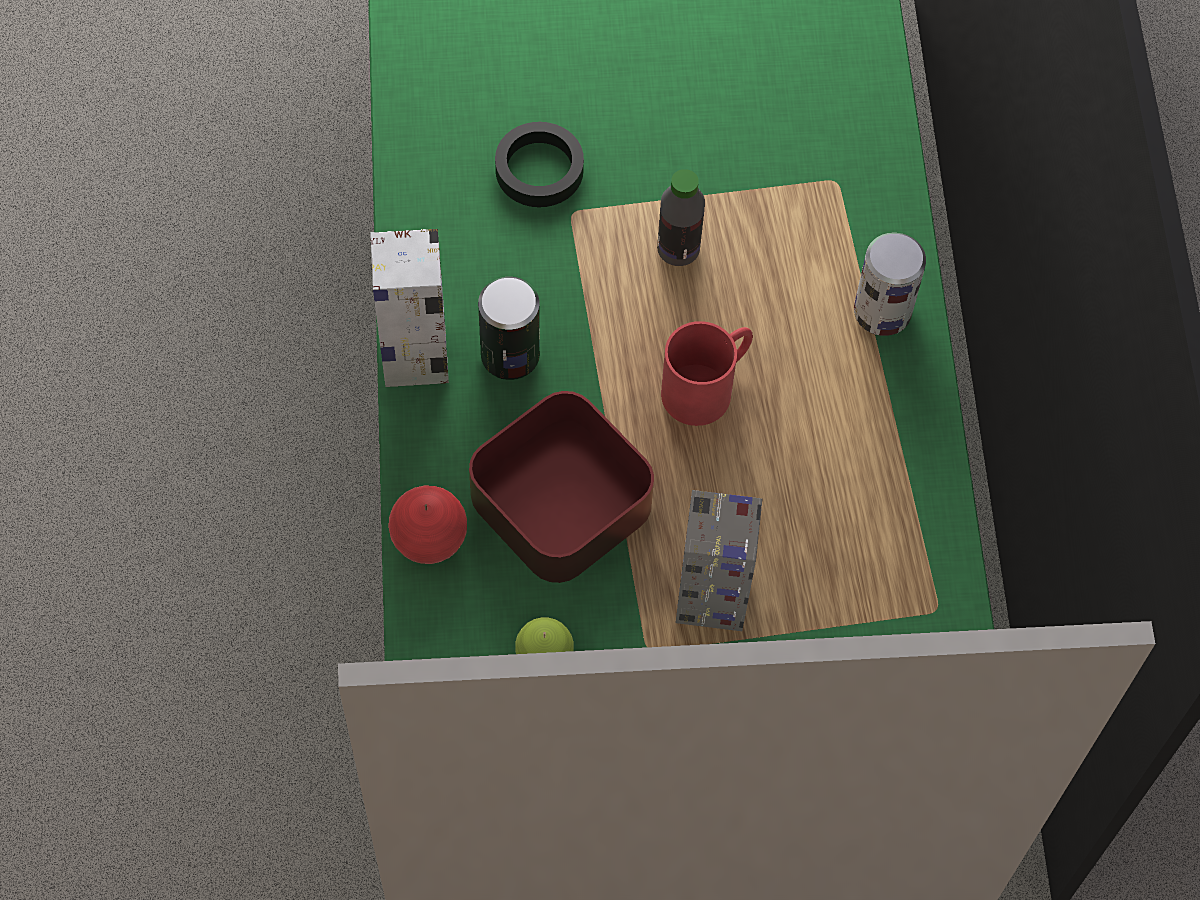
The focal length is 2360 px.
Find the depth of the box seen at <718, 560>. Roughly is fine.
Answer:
2.3 m
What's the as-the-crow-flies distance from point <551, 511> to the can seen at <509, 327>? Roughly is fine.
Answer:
0.2 m
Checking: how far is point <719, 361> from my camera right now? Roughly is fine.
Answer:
2.6 m
